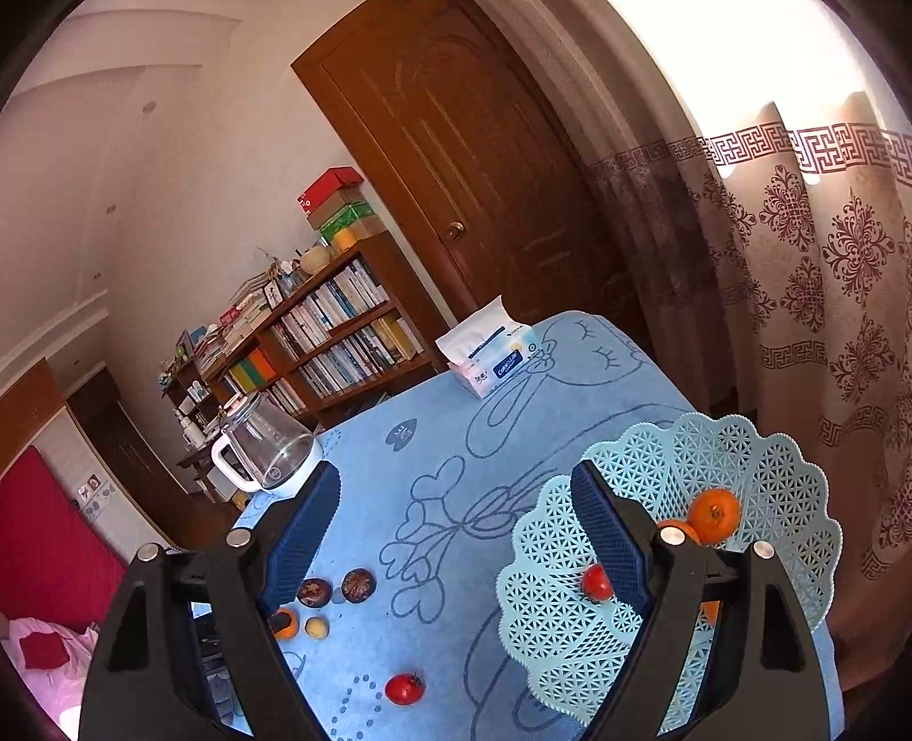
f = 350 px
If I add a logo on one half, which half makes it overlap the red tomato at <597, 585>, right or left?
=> right
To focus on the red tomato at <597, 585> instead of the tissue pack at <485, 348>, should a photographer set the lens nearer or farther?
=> nearer
